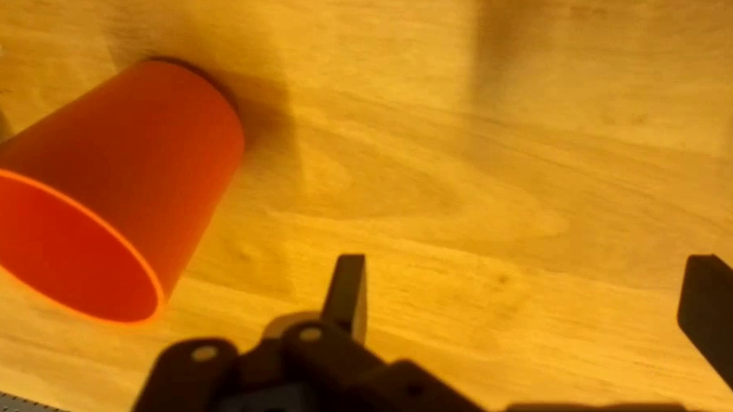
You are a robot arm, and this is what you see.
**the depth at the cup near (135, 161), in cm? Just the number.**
21.1

